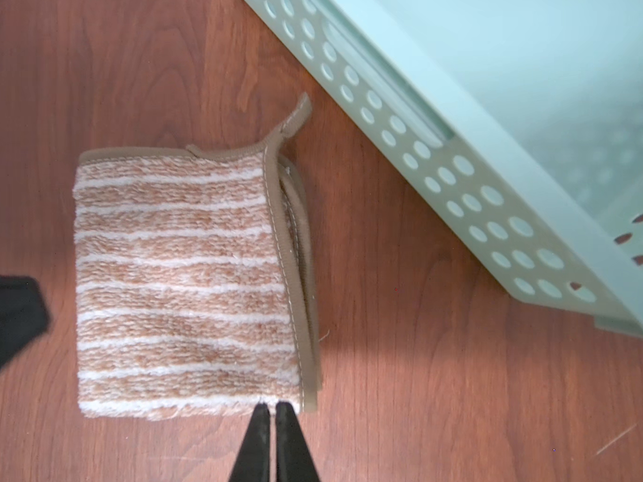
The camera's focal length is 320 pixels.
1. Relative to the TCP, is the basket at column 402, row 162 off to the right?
yes
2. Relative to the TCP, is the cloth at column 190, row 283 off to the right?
no
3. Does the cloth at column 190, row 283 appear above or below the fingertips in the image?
above
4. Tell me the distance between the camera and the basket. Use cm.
15.5 centimetres
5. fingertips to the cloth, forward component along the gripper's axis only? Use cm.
7.2 centimetres
